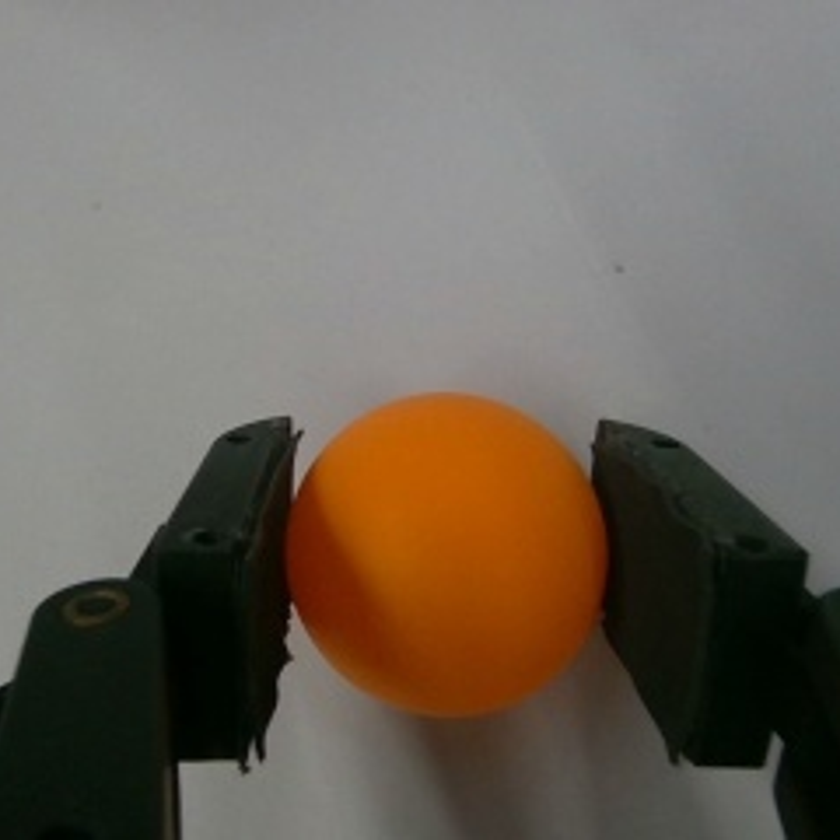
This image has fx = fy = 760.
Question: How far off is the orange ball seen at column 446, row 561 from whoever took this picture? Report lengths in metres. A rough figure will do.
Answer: 0.08 m

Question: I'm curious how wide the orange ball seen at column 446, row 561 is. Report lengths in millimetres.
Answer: 35 mm

